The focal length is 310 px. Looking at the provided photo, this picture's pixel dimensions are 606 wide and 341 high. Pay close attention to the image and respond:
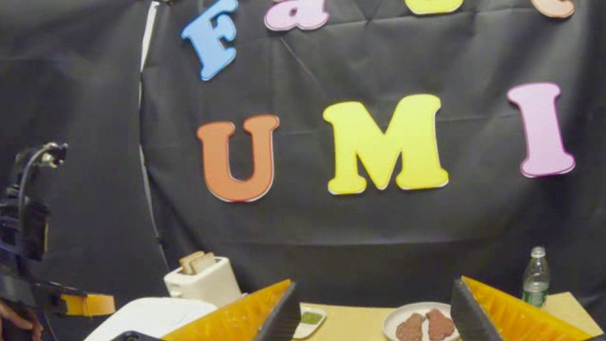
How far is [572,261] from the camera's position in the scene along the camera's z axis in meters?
0.593

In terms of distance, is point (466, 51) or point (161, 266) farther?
point (161, 266)

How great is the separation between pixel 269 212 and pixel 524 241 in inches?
30.92

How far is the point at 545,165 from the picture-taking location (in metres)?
0.648

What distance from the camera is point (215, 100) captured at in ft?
3.405

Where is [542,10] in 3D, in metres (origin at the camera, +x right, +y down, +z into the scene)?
(0.732, -0.608, 0.632)

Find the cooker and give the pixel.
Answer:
[142,320]

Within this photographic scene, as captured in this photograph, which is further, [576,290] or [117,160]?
[117,160]

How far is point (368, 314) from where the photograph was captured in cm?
72.6

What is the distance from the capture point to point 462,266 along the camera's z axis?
748 millimetres

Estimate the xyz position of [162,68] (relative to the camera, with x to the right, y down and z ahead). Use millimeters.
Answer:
(-576, -435, 1054)

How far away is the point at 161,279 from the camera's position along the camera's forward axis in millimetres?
990

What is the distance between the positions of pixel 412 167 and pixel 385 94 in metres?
0.263

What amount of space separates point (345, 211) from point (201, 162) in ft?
1.806

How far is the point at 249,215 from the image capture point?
1010 mm

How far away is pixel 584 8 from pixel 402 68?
0.715 m

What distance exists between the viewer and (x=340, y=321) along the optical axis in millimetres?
717

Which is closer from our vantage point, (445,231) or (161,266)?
(445,231)
